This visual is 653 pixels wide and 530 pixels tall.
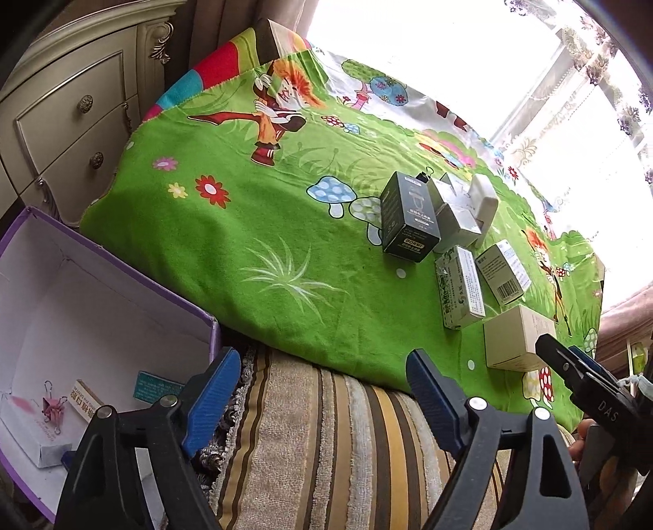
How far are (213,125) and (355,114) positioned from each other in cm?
28.0

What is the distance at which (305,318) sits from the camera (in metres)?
0.17

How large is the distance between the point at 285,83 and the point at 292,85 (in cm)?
1.8

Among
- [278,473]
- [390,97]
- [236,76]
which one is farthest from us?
[390,97]

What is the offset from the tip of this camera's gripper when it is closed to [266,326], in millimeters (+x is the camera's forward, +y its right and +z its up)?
(28, -35, 6)

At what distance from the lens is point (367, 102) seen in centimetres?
42.9

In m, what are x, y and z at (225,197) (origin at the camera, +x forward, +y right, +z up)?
(0.192, -0.081, 0.071)

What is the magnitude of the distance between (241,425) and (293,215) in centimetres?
16.6

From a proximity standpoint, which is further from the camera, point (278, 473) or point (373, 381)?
point (373, 381)

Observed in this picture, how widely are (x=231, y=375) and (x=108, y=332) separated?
0.23 m

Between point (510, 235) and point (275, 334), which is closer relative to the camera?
point (275, 334)

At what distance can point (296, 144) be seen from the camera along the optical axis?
10.64 inches

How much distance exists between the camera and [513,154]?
18.98 inches

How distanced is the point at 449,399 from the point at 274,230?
6.78 inches

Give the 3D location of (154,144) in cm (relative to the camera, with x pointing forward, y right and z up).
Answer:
(16.6, -15.3, 12.5)

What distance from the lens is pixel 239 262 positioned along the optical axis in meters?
0.17

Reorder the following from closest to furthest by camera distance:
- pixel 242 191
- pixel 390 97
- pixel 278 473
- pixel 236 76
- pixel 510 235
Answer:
1. pixel 278 473
2. pixel 242 191
3. pixel 236 76
4. pixel 510 235
5. pixel 390 97

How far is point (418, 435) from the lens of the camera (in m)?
0.13

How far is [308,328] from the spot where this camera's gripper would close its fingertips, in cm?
3.7

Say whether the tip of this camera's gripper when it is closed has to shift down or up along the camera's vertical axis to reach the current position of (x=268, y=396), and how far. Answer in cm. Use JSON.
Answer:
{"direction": "down", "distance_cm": 3.4}

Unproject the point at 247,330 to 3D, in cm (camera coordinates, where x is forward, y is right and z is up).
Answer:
(15.8, -4.9, -3.2)

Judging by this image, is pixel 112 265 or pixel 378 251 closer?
pixel 112 265

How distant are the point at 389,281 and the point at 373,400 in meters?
0.10

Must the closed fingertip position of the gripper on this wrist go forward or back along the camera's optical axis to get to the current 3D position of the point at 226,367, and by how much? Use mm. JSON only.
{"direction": "back", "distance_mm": 35}

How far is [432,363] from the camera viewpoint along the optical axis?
0.09m

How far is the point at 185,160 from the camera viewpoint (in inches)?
6.84

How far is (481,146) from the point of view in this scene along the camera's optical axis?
48.0 cm
